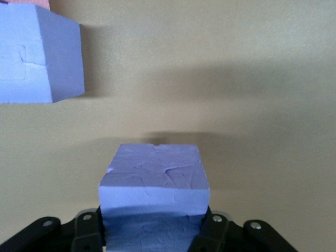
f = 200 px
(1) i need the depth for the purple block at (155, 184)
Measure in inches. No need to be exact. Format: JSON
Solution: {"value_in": 4}
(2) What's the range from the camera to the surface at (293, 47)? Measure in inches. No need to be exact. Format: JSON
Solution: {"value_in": 7}
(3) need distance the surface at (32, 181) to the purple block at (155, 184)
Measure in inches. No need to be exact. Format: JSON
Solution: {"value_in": 7}
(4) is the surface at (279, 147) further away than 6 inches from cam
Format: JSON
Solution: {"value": true}
